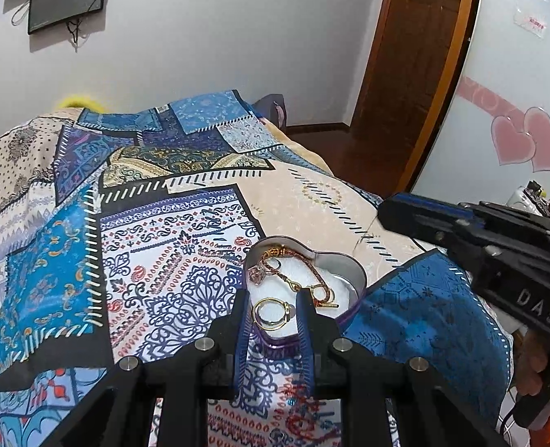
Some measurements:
> Find the depth of the surface at (253,179). Measure in cm. Number only.
33.2
> Work out how far the surface at (394,50) is from the camera's viewpoint. Measure in cm. Number only.
141.5
> Figure out whether the surface at (372,164) or the surface at (291,37) is nearer the camera.
surface at (291,37)
> Estimate how far from the lens the surface at (392,237) is. Measure in cm. Number only.
27.8
> the depth at the surface at (452,342)? Measure in cm. Number only.
16.9
> The surface at (163,127): more than 100 cm from the lens or not? (yes/no)
no
